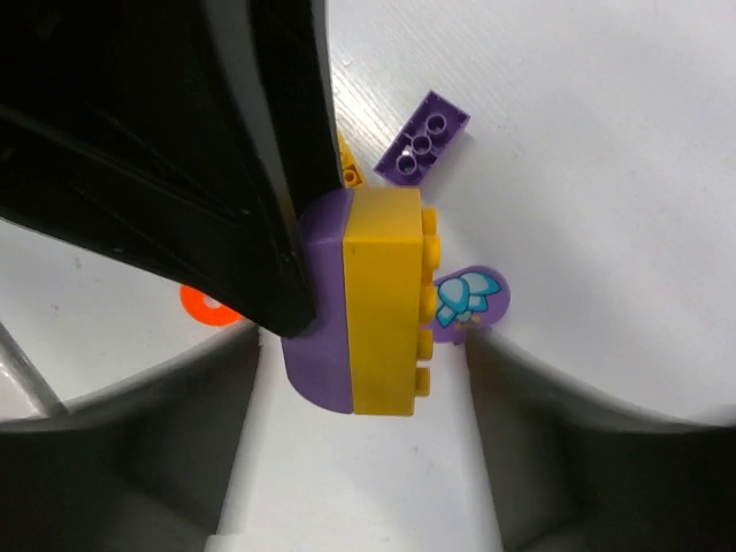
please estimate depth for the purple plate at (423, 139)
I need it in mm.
293 mm
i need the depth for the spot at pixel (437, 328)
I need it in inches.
11.0 in
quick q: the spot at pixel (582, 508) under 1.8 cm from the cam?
no
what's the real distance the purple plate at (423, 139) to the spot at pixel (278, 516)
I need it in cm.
25.1 cm
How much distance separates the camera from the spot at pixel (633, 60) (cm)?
29.4 cm
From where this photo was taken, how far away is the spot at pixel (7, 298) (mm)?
357 mm
